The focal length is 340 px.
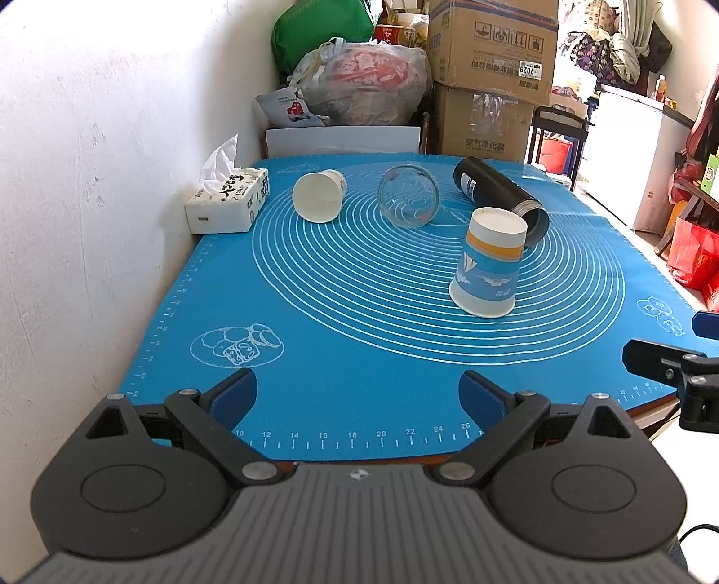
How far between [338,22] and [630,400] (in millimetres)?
955

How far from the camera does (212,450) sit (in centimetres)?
6.4

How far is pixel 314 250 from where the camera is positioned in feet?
1.287

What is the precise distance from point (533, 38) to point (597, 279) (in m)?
0.579

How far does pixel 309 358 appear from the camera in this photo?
26.3cm

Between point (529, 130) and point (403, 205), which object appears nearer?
point (403, 205)

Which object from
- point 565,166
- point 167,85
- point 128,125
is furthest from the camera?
point 565,166

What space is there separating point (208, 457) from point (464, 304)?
27.8 centimetres

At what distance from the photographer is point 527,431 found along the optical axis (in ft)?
0.237

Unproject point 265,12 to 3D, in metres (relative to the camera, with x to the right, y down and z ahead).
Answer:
(-0.254, -0.739, 0.625)

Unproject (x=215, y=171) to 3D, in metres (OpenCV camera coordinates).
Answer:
(-0.206, -0.171, 0.418)

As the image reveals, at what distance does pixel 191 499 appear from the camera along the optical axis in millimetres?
47

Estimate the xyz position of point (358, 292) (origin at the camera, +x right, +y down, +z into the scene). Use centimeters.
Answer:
(-0.3, -0.1, 33.0)

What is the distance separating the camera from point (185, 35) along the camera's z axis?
0.309m

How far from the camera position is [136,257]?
29.3cm

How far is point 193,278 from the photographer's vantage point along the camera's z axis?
1.141 feet

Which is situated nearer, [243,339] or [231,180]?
[243,339]

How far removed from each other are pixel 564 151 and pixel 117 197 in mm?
2725

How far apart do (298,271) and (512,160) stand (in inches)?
28.38

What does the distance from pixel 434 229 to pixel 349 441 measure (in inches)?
12.23

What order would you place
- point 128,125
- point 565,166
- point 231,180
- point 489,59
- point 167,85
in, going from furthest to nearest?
point 565,166, point 489,59, point 231,180, point 167,85, point 128,125

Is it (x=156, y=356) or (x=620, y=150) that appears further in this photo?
(x=620, y=150)

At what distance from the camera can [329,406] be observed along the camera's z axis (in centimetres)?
22.9
